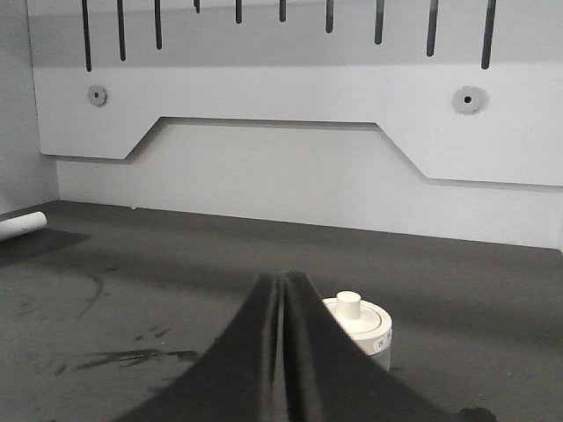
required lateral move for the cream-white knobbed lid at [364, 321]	right
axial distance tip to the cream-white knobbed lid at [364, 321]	22.7 cm
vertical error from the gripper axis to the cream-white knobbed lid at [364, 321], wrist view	down: 17.8 cm
